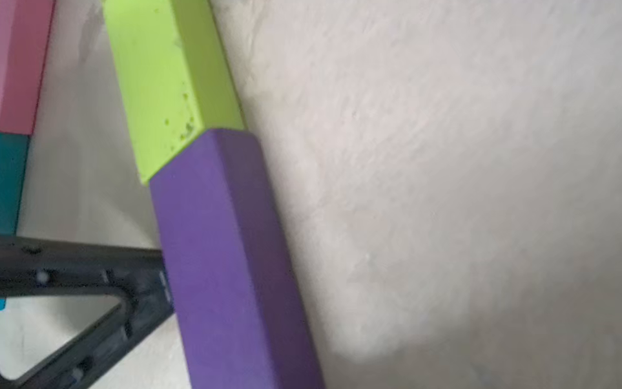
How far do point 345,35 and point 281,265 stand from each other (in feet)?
0.16

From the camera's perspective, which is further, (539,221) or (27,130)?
(27,130)

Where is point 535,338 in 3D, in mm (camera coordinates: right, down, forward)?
(36, 22, 71)

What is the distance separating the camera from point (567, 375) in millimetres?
68

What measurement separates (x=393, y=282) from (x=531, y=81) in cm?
4.1

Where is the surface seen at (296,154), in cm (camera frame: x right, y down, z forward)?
(-0.3, -0.9, 10.2)

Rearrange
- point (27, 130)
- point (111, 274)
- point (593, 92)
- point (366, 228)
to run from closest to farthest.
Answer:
point (593, 92) → point (366, 228) → point (111, 274) → point (27, 130)

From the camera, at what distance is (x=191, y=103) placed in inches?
4.04

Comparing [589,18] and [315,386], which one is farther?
[315,386]

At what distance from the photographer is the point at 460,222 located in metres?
0.08

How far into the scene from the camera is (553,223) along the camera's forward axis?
2.73 inches

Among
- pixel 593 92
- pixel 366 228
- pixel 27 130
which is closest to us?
pixel 593 92

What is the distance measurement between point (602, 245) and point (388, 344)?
41mm

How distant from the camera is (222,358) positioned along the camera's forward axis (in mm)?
96

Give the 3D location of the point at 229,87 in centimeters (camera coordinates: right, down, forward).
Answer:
(-2.1, -2.5, 11.1)

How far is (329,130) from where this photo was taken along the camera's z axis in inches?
3.78

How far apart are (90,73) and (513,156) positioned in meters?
0.16

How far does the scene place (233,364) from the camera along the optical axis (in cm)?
9.4

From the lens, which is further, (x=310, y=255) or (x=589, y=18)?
(x=310, y=255)

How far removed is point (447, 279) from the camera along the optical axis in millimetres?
80

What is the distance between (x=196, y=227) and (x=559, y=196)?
0.242 ft

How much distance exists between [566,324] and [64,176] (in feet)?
0.61

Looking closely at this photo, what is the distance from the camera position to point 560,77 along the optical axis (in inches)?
2.72
